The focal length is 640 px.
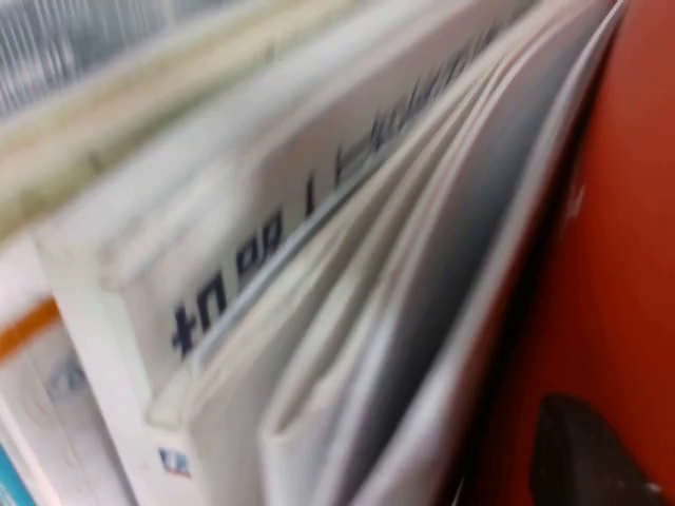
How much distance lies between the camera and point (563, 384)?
123 millimetres

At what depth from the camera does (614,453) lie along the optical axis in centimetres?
9.0

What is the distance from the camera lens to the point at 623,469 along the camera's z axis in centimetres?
8.6

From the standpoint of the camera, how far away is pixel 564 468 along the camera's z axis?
9.2 cm

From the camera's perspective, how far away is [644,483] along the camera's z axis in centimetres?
8.3

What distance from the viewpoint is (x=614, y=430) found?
0.320 ft

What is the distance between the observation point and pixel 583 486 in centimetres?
8.3

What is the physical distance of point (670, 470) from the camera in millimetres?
87
